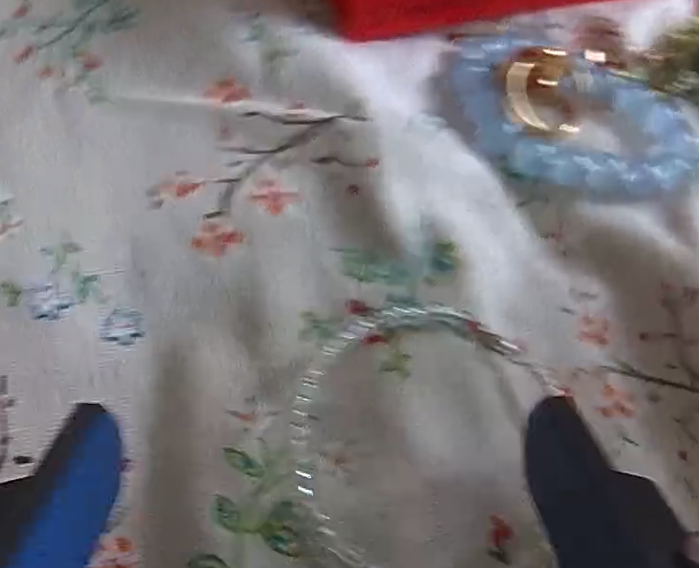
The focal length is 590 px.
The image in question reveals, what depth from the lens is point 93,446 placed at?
10.1 cm

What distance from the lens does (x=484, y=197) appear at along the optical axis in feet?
0.618

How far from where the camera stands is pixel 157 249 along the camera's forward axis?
16.5 cm

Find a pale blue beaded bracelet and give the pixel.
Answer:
(576, 137)

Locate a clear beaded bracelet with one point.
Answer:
(395,451)

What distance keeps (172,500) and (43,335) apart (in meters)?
0.049

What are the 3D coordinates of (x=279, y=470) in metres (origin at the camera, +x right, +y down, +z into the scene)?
(-0.015, 0.040, 0.144)

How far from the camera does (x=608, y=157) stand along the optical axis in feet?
0.654

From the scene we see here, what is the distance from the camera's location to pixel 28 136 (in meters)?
0.175

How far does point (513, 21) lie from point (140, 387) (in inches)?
6.57

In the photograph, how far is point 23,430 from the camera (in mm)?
143

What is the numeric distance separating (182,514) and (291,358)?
4.3cm

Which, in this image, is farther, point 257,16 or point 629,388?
point 257,16

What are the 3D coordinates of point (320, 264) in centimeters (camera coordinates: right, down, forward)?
(-0.7, -0.5, 16.8)

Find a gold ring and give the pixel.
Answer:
(530,89)

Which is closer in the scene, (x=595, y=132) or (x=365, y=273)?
(x=365, y=273)

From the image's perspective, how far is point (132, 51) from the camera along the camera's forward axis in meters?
0.189

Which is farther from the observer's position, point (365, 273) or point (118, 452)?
point (365, 273)

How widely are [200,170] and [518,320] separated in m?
0.089

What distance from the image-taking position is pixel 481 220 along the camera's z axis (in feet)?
0.602
